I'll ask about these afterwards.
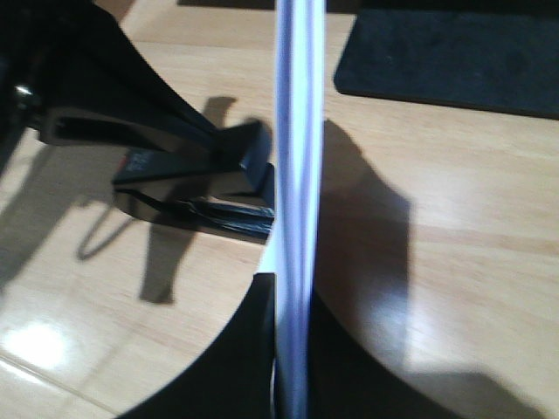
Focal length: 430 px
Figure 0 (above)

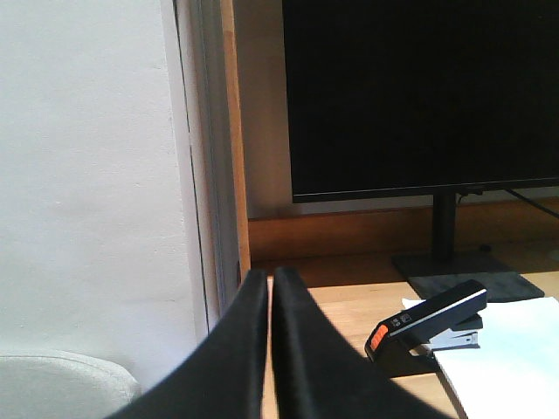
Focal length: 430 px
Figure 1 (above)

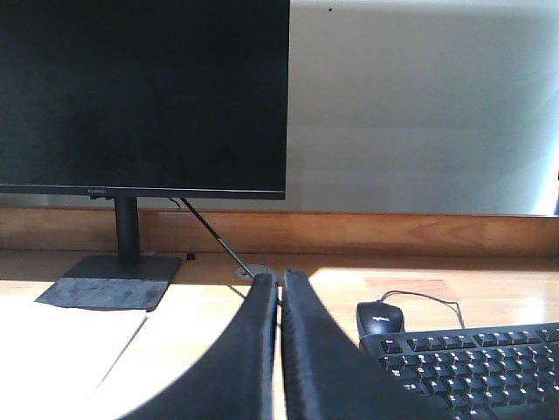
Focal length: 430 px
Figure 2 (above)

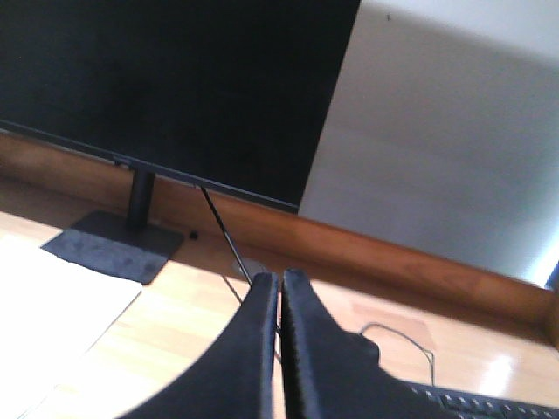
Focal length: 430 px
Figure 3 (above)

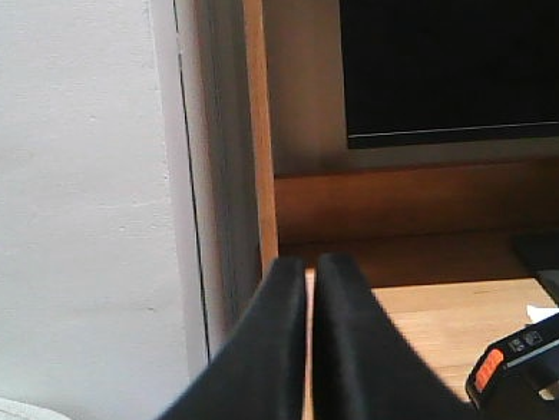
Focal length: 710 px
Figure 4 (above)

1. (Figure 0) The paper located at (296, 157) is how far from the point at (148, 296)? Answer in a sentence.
It comes to 230 millimetres.
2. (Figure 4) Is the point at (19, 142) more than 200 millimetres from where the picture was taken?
yes
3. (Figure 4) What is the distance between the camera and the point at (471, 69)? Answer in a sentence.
The depth is 606 millimetres.
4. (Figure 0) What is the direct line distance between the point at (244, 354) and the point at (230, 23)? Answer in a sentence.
I'd say 394 millimetres.
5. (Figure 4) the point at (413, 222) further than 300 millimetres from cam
yes
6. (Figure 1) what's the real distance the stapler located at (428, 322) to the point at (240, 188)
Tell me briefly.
Best guess: 270 millimetres.
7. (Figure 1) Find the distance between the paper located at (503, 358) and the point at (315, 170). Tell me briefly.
roughly 320 millimetres
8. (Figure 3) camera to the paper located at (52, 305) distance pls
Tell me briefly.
About 541 millimetres.
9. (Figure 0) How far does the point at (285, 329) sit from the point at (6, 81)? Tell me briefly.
Roughly 136 millimetres.
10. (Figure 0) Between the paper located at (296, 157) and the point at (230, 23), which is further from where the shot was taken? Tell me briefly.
Farther: the point at (230, 23)
